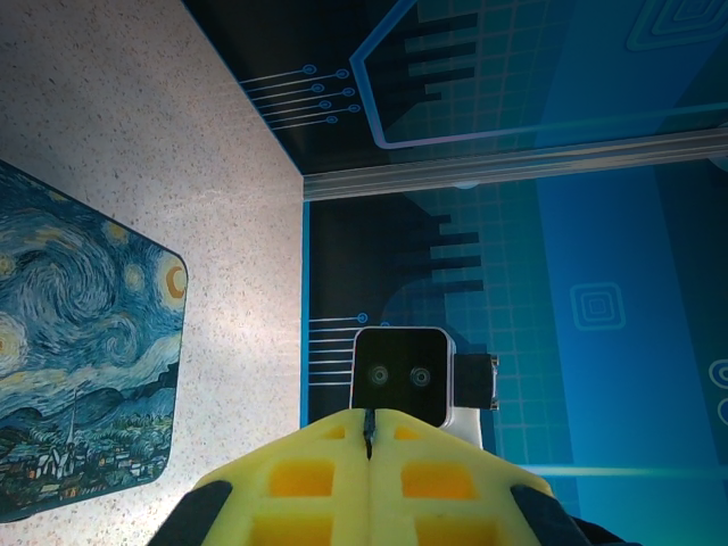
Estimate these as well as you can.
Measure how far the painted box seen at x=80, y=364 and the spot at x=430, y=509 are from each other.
19.1cm

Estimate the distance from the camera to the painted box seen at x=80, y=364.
19.3cm

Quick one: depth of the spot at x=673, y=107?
66.2cm

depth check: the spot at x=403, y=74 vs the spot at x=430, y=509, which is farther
The spot at x=403, y=74

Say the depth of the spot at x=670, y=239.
70.8cm

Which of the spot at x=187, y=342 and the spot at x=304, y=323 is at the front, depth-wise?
The spot at x=187, y=342

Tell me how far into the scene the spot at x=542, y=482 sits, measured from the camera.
6.4cm

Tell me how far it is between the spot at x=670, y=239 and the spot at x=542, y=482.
80.2cm

